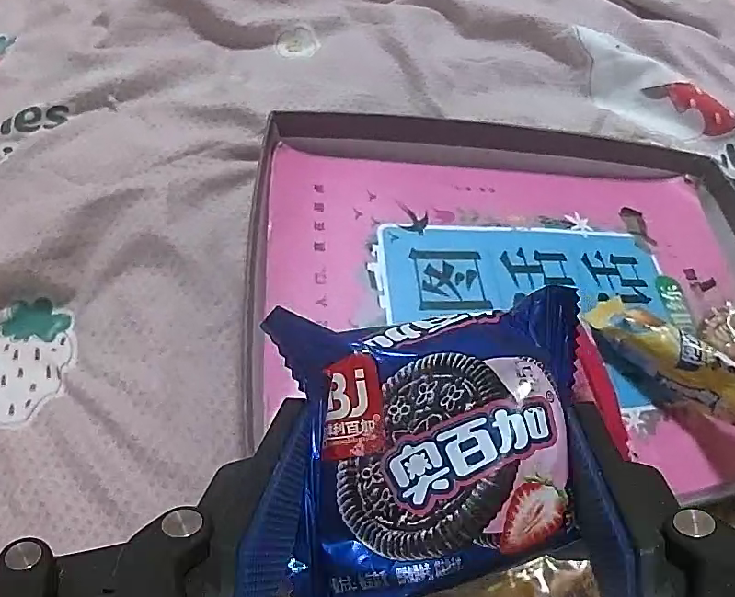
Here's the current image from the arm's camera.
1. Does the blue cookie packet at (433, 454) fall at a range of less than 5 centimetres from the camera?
no
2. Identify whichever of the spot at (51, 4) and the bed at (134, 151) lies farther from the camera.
spot at (51, 4)
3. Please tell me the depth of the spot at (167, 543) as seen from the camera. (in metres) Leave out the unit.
0.077
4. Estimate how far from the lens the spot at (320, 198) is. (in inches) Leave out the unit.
11.9
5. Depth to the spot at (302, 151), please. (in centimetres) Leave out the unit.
31.4
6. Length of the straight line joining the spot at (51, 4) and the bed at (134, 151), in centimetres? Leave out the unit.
20.0
